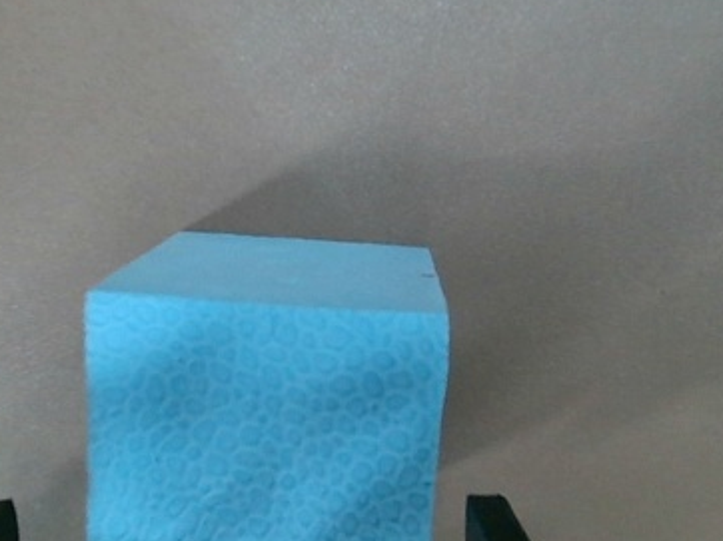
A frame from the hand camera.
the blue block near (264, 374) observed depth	0.121 metres.
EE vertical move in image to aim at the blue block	Up.
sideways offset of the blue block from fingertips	Right: 0.006 metres.
